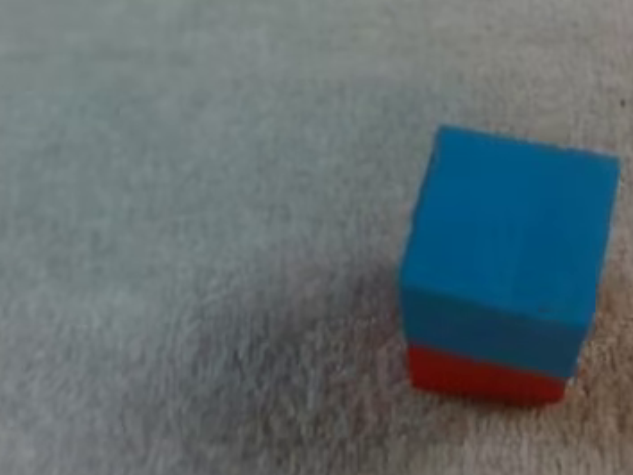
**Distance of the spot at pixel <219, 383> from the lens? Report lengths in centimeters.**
approx. 30.7 cm

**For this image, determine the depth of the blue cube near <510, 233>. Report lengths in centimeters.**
approx. 23.3 cm

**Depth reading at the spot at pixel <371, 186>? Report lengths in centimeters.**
approx. 32.6 cm

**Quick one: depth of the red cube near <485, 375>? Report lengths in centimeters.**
approx. 27.4 cm

